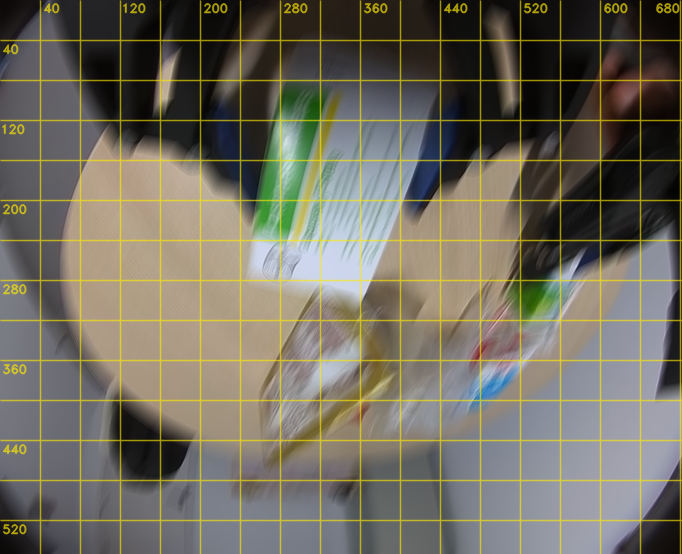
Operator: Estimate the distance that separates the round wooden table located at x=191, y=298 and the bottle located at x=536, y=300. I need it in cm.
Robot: 23.8 cm.
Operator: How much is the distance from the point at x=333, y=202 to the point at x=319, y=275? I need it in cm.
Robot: 3.8 cm.
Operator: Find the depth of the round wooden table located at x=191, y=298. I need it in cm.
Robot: 16.0 cm.
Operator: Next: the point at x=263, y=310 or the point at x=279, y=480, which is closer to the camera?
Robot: The point at x=263, y=310.
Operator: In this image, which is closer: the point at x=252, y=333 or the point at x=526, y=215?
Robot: The point at x=526, y=215.
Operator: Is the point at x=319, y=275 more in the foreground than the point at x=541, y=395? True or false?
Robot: True.
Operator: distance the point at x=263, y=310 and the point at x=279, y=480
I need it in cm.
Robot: 168.0 cm.
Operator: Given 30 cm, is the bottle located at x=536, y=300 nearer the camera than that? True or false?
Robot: True.
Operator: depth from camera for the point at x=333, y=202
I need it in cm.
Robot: 10.2 cm.
